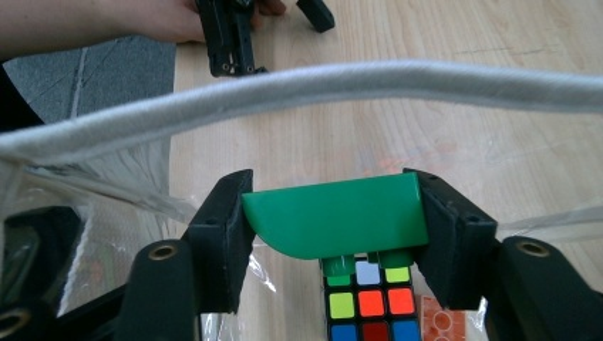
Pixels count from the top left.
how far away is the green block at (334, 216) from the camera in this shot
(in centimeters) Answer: Around 8 cm.
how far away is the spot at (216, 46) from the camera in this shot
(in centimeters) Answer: Around 24 cm.
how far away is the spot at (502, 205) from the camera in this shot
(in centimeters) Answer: Around 26 cm.
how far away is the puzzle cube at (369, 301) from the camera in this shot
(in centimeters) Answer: Around 19 cm.
